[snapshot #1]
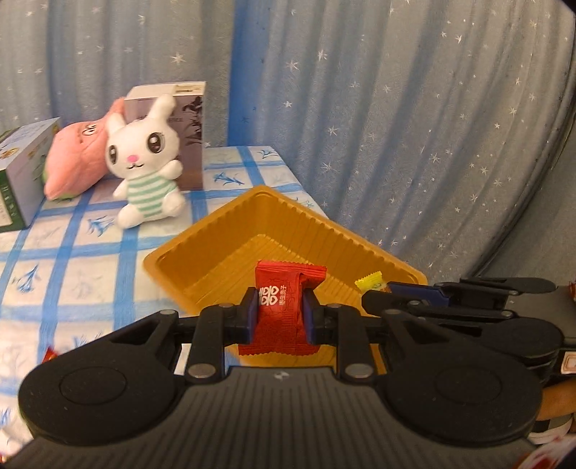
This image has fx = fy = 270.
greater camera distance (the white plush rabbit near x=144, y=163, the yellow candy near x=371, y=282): The white plush rabbit
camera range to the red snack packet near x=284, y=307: 13.5 centimeters
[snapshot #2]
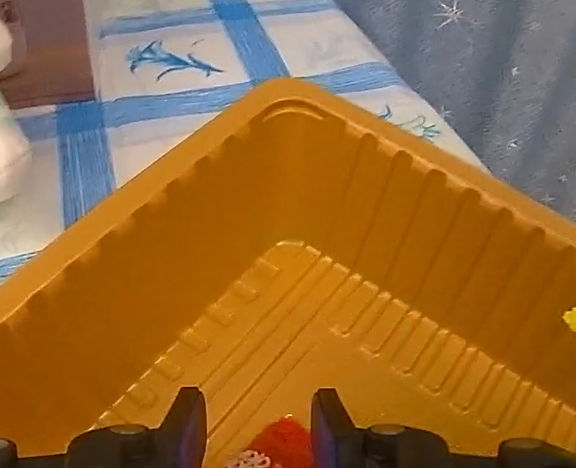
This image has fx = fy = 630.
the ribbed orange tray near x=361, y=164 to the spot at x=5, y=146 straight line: 15.2 centimeters
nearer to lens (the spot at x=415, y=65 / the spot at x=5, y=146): The spot at x=5, y=146
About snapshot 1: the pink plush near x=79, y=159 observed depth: 36.8 centimeters
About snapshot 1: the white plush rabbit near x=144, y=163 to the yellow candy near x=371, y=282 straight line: 32.9 centimeters
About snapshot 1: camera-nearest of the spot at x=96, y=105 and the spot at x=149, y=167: The spot at x=149, y=167
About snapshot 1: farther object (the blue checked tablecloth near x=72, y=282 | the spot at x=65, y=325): The blue checked tablecloth near x=72, y=282
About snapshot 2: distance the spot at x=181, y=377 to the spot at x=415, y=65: 48.2 centimeters
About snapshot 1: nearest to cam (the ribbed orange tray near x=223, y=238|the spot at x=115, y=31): The ribbed orange tray near x=223, y=238
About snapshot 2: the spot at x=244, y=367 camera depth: 24.6 centimeters
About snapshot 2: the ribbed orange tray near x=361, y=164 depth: 25.7 centimeters
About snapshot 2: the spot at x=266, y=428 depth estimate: 22.3 centimeters
